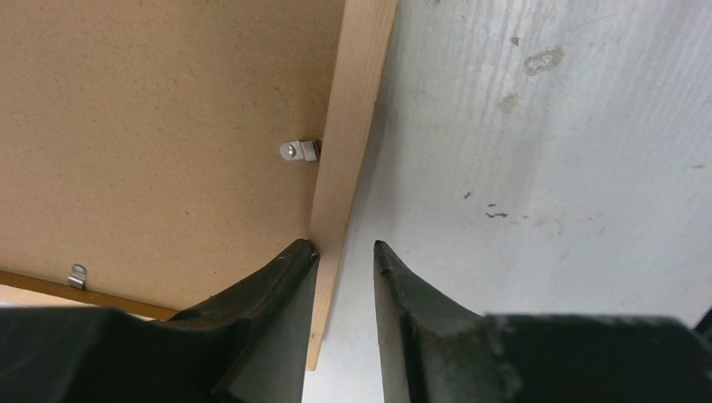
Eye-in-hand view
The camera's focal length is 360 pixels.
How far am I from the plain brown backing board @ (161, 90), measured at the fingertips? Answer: 9.3 cm.
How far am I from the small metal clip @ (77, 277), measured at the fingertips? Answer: 15.6 cm.
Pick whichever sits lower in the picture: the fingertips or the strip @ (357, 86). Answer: The fingertips.
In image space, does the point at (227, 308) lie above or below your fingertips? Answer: Below.
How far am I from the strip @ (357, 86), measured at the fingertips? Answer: 6.4 cm.
